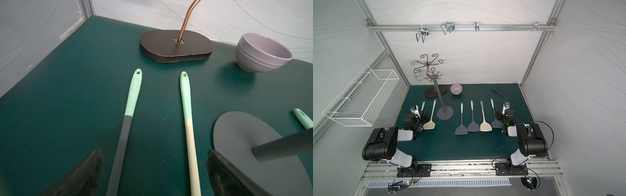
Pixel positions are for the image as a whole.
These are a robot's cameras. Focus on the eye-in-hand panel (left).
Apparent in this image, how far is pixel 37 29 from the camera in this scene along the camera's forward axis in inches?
9.62

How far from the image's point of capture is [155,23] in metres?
0.38

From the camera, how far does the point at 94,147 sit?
14.1 centimetres

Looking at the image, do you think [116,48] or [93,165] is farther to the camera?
[116,48]

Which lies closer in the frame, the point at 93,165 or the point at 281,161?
the point at 93,165

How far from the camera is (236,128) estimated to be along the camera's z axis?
186 mm

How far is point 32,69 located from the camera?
19.7 centimetres

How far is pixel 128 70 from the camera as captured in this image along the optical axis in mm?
233

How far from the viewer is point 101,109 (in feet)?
0.57

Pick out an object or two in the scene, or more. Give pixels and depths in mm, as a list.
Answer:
- mint handle (133,95): 188 mm

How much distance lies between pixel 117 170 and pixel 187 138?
0.327 ft

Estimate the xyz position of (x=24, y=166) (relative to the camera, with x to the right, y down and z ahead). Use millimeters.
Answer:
(-143, 73, 120)

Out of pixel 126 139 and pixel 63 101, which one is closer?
pixel 126 139

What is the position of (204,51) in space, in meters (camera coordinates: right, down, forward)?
(0.130, -0.106, 0.289)

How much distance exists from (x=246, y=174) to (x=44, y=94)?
315 millimetres

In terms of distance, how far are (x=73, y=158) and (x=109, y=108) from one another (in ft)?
0.23

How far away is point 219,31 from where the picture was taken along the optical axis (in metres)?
0.38

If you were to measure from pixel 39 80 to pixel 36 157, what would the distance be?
12.3cm
